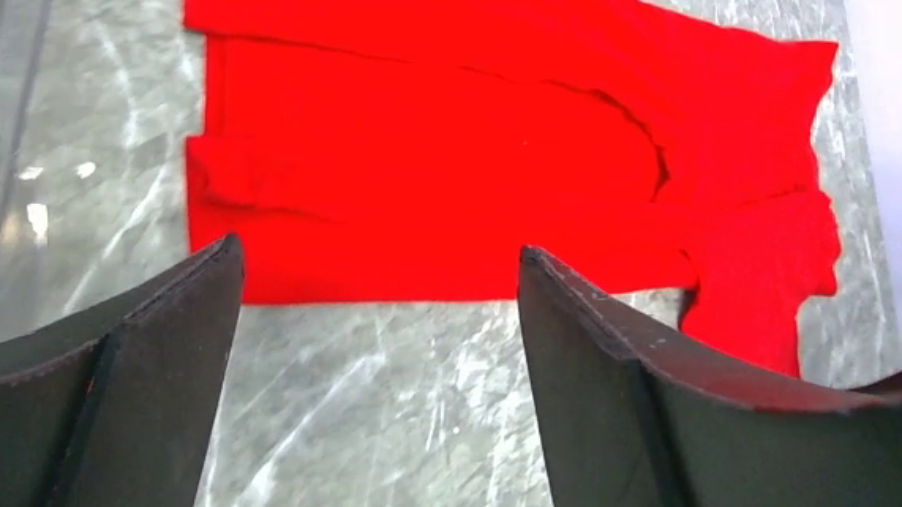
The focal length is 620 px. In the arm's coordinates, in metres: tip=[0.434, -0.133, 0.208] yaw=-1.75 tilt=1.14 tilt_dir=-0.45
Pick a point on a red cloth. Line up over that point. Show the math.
Red cloth: at (432, 101)
Spot straight below the gripper: (201, 277)
Error right in the picture ≈ 0.132 m
Error up in the picture ≈ 0.112 m
Picture right, in the arm's axes = (cos(yaw), sin(yaw)) = (cos(-1.75), sin(-1.75)) = (-0.178, -0.984)
Picture up, in the arm's axes = (-sin(yaw), cos(yaw)) = (0.984, -0.178)
Move = error right × picture right + error up × picture up = 0.132 × (-0.178, -0.984) + 0.112 × (0.984, -0.178) = (0.087, -0.150) m
Target = tip + move = (0.434, -0.133) + (0.087, -0.150) = (0.521, -0.283) m
Distance to move = √(0.087² + (-0.150)²) = 0.173 m
Lined up before the move (within 0.02 m)? 0.173 ≥ 0.02, so no
